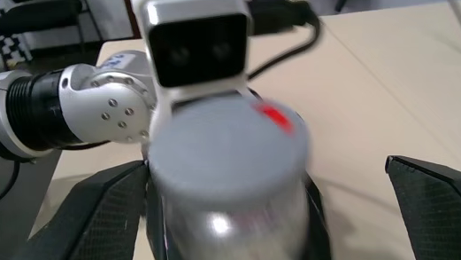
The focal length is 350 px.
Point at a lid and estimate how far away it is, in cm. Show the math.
Location: (229, 152)
Edges: (149, 153), (307, 153)
Size in the image = 307 - 149 = 158 px
True size ≈ 4.3 cm
Distance = focal length · true size / size in the image = 350 · 4.3 / 158 = 9.5 cm
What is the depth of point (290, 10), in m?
0.16
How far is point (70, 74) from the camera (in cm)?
23.2
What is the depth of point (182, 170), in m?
0.09
